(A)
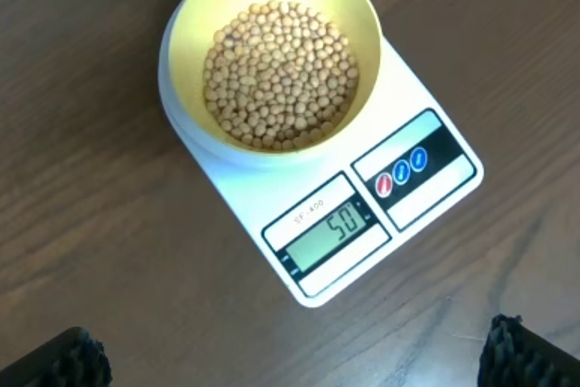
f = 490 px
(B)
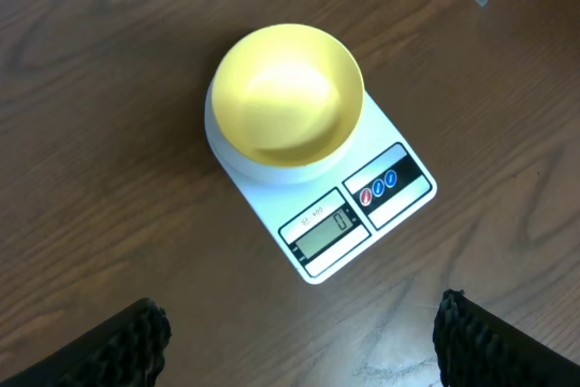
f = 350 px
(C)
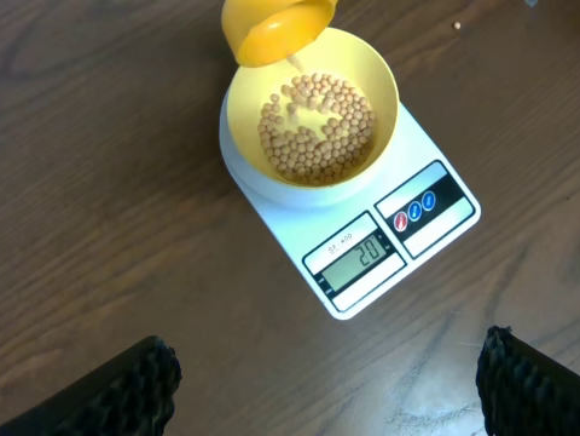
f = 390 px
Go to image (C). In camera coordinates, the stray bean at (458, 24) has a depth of 36.8cm.
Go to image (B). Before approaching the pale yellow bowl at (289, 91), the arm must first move 1.1cm left and 1.6cm up.
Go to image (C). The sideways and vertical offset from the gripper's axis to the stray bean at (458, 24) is 12.4cm right and 7.4cm up.
